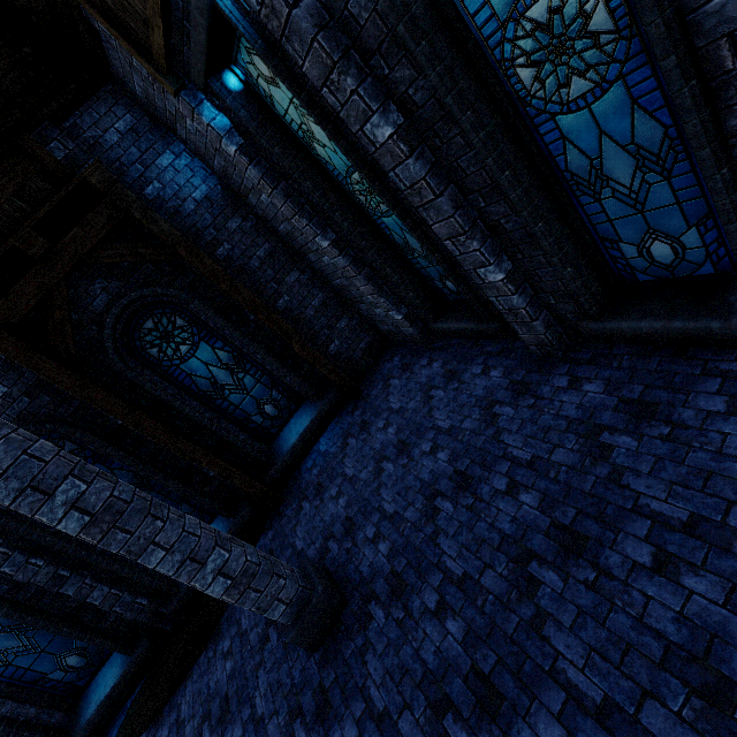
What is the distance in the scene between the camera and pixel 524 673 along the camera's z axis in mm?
3051

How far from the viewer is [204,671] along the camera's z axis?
241 inches

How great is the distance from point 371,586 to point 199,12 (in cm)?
681

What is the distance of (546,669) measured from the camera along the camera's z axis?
2.96 m

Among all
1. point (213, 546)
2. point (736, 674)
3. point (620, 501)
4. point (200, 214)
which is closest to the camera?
point (736, 674)

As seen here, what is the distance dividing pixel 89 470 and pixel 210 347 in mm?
4221

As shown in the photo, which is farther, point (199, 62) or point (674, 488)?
point (199, 62)

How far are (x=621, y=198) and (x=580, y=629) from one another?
3.61 meters

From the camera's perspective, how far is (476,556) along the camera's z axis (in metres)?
3.99

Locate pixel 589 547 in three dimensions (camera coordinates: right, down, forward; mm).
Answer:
(1967, 1597, 3287)

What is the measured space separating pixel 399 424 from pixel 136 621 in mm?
6412

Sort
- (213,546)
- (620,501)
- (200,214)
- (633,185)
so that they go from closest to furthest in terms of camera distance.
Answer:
1. (633,185)
2. (620,501)
3. (213,546)
4. (200,214)

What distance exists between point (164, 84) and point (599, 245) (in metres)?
5.99

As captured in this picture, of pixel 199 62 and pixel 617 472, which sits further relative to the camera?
pixel 199 62

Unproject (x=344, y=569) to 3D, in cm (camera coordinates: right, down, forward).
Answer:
(-34, 288, 529)

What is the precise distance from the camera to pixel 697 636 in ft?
8.21

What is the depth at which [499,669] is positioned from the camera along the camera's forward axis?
3.19 m

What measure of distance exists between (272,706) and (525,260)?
6.30 m

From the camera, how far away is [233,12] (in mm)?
3658

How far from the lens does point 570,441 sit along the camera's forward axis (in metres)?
4.04

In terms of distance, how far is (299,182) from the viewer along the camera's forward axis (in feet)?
18.9

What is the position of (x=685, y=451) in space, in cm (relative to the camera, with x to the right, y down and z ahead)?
(277, 73, 322)

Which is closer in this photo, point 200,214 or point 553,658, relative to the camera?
point 553,658
